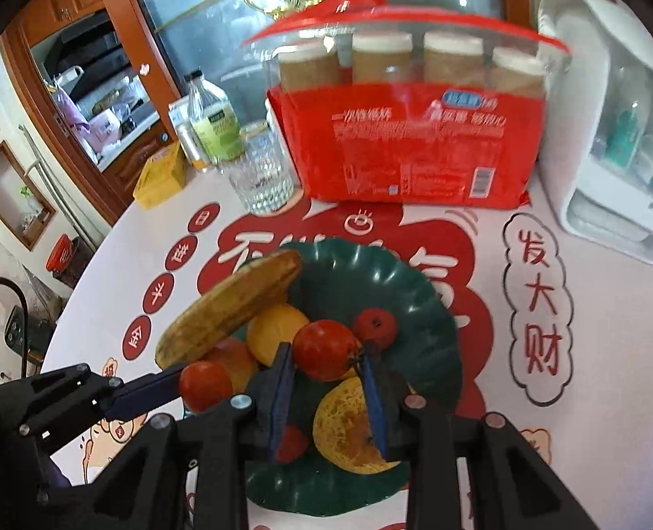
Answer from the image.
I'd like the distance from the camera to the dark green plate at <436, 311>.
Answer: ~8.0 inches
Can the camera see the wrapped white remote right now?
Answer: no
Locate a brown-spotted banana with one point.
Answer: <232, 311>
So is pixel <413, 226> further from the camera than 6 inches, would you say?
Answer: yes
